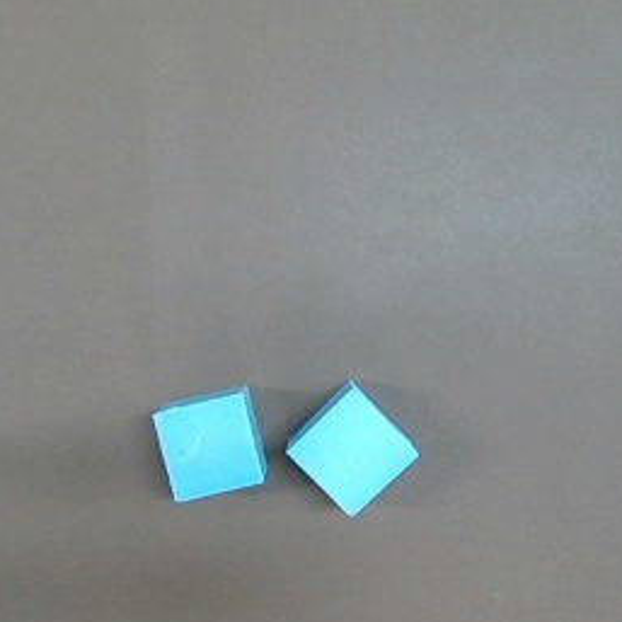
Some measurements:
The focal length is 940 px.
How wide does the light blue block at (349,446) measure? [mm] Answer in a sentence.
Width-wise, the light blue block at (349,446) comes in at 64 millimetres.
Find the distance between the light blue block at (349,446) and the camera. [mm] Answer in a sentence.
The light blue block at (349,446) has a depth from the camera of 600 millimetres.
